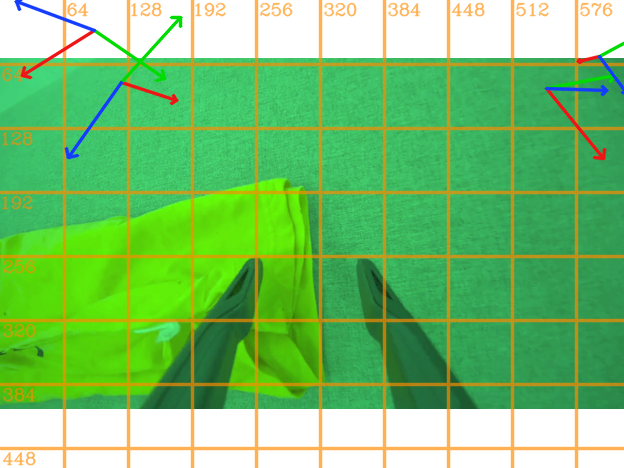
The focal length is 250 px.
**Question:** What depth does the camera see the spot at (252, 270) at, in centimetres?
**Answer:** 10 centimeters

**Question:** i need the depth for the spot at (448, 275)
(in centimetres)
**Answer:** 13 centimeters

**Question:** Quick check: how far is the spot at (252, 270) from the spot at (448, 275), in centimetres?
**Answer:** 10 centimeters

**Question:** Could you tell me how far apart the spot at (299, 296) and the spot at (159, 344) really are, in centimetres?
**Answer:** 9 centimeters

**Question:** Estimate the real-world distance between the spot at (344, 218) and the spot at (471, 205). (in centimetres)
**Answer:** 7 centimeters

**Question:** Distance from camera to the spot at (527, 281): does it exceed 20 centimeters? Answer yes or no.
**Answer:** No

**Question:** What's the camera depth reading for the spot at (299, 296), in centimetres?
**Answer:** 14 centimeters

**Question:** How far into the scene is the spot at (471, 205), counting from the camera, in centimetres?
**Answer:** 13 centimeters

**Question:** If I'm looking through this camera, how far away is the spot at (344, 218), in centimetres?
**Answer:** 15 centimeters

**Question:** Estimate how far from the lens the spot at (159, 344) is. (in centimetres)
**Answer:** 14 centimeters

